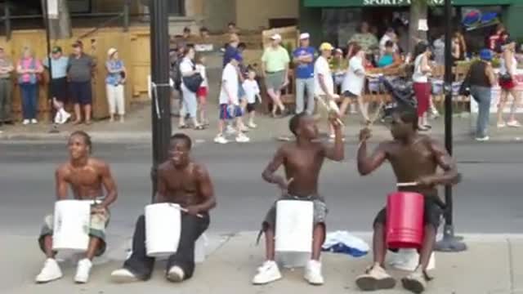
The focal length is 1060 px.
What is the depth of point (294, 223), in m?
8.109
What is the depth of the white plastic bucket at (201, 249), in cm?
885.2
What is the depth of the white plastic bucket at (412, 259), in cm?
826.6
